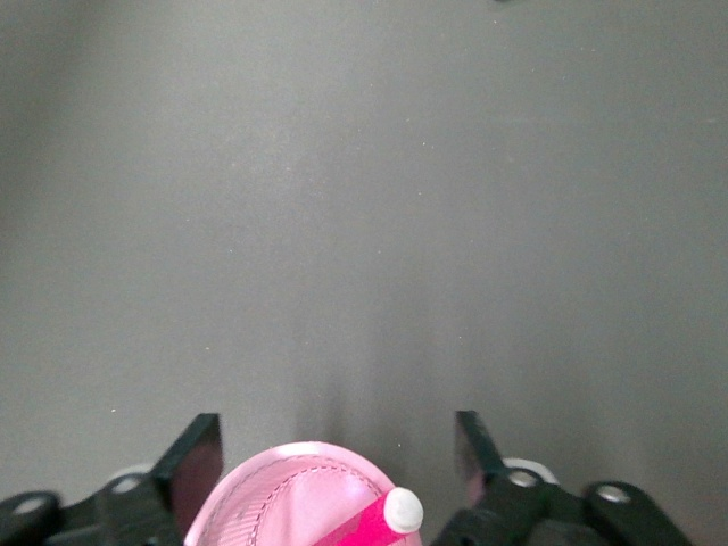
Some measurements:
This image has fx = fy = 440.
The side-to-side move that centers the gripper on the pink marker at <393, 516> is 0.02 metres to the right.
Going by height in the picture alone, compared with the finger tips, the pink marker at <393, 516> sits lower.
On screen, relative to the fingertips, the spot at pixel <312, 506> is lower.
